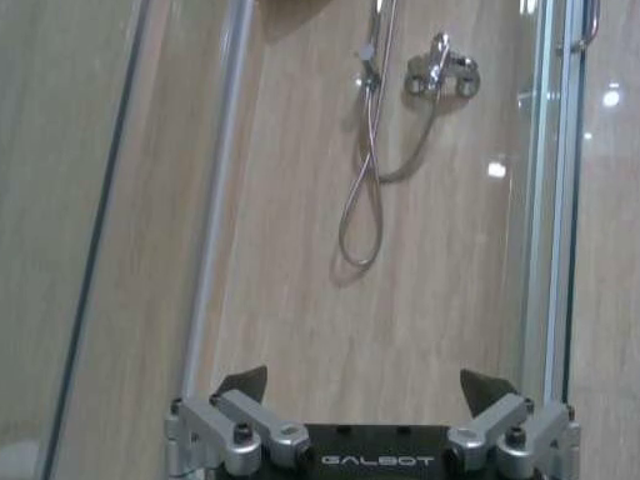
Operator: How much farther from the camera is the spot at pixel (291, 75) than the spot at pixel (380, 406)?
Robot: 26.3 cm
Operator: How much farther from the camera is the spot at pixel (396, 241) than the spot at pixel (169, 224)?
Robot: 15.6 cm
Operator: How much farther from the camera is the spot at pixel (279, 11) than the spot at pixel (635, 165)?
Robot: 38.9 cm
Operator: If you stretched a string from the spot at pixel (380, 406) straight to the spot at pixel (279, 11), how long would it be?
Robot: 101.3 cm
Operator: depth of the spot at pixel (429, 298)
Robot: 110.1 cm
